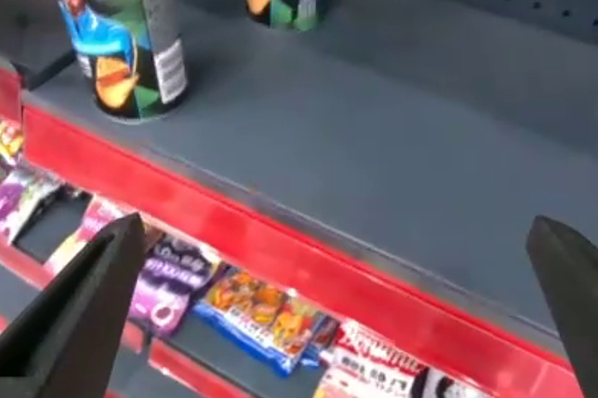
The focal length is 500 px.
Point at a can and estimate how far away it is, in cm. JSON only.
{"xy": [116, 5], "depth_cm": 25.3}
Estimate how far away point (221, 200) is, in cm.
29.1
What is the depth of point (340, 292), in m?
0.276
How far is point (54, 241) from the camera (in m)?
0.771
